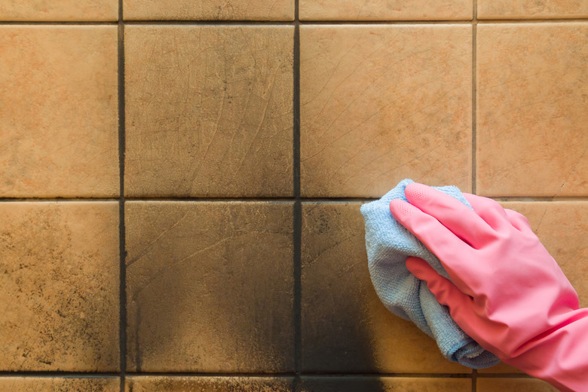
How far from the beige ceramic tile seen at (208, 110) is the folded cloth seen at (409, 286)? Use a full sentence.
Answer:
A string stretched from the folded cloth seen at (409, 286) to the beige ceramic tile seen at (208, 110) would measure 23.4 cm.
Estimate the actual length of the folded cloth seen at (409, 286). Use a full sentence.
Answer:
The overall length of the folded cloth seen at (409, 286) works out to 15.7 cm.
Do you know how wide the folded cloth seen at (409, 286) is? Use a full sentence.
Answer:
The real width of the folded cloth seen at (409, 286) is roughly 10.5 cm.
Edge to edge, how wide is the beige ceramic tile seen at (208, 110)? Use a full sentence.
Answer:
The breadth of the beige ceramic tile seen at (208, 110) is about 14.9 cm.
